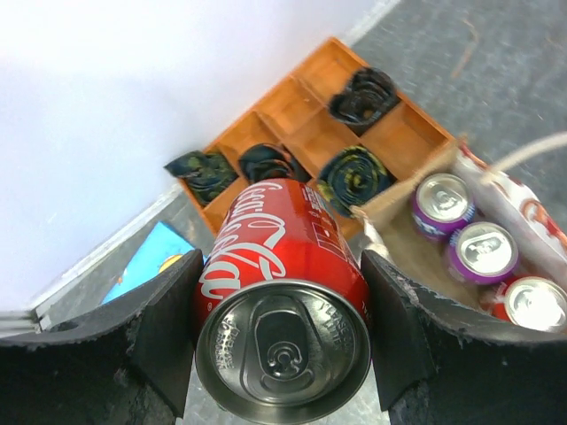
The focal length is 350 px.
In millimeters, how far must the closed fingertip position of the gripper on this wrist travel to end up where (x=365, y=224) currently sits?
219

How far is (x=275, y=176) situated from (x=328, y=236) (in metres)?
0.407

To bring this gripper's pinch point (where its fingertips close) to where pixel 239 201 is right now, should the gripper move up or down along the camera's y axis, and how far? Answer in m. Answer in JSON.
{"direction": "up", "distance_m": 0.024}

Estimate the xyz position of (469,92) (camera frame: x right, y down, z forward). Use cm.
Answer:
(26.6, -17.6, 50.5)

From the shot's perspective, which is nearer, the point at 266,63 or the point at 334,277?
the point at 334,277

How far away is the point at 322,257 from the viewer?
110 millimetres

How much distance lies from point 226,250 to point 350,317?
46mm

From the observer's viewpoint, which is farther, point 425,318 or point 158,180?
point 158,180

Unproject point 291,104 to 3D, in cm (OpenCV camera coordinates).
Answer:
(0.5, -18.3, 58.7)

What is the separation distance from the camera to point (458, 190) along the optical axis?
367 mm

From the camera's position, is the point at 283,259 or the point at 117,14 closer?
the point at 283,259

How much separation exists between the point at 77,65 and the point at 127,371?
1.399 feet

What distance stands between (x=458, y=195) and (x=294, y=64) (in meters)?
0.337

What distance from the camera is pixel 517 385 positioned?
0.050 m

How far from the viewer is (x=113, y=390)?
66mm

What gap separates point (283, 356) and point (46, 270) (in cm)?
67.4

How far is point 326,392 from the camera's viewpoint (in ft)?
0.354

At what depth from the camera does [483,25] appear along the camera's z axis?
1.719 feet

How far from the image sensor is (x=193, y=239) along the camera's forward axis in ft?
1.933

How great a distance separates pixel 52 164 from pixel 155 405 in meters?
0.484

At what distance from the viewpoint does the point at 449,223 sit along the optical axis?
1.202 ft

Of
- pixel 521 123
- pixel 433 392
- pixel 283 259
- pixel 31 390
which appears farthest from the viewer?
pixel 521 123

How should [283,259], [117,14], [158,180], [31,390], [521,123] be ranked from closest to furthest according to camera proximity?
[31,390] → [283,259] → [117,14] → [521,123] → [158,180]

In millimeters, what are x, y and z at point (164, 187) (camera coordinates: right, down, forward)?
(-219, -43, 606)

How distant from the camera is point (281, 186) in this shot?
0.548 ft

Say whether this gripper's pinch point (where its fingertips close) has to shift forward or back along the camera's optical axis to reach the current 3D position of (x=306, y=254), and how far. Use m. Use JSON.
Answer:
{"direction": "back", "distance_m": 0.041}

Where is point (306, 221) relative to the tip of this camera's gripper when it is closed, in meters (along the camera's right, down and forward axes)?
(0.009, -0.015, -0.020)
